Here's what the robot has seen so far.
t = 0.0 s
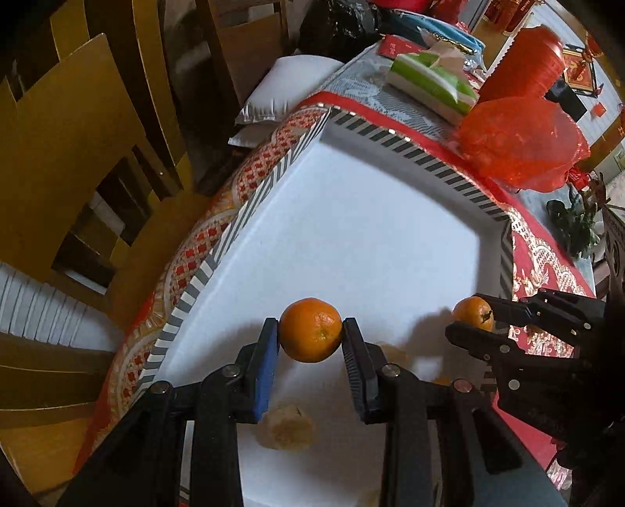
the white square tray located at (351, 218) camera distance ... 19.1 centimeters.
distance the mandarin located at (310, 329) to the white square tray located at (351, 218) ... 11.4 centimeters.
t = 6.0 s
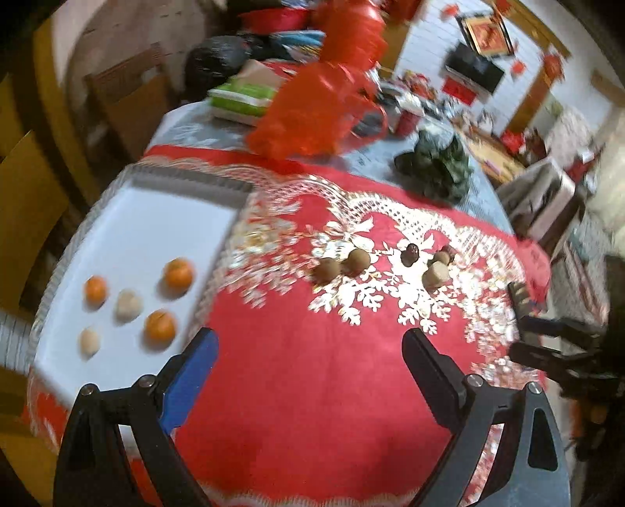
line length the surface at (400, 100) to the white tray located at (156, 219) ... 58.7 centimeters.
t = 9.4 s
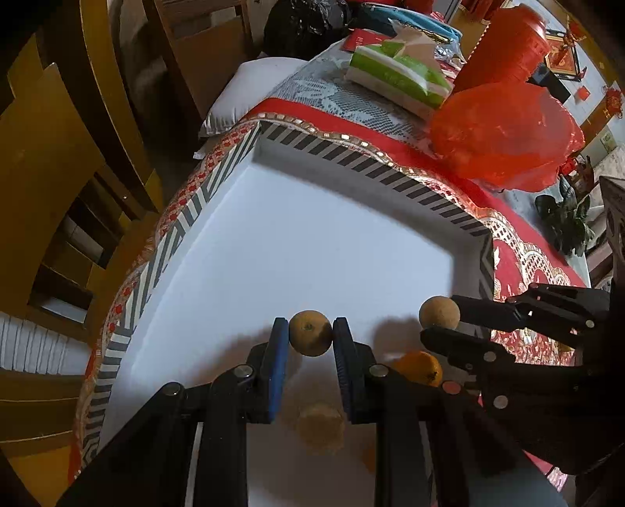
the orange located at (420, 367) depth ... 12.3 centimeters.
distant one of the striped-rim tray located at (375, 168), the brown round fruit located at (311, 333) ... The striped-rim tray.
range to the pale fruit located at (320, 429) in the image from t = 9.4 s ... 10.8 centimeters.
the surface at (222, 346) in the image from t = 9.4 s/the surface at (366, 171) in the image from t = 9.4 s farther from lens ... The surface at (366, 171) in the image from t = 9.4 s.
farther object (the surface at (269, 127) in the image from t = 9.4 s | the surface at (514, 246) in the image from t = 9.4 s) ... The surface at (514, 246) in the image from t = 9.4 s.
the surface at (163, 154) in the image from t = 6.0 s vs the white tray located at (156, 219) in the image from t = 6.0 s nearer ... The white tray located at (156, 219) in the image from t = 6.0 s.
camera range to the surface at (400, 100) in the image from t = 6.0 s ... 46.9 centimeters.
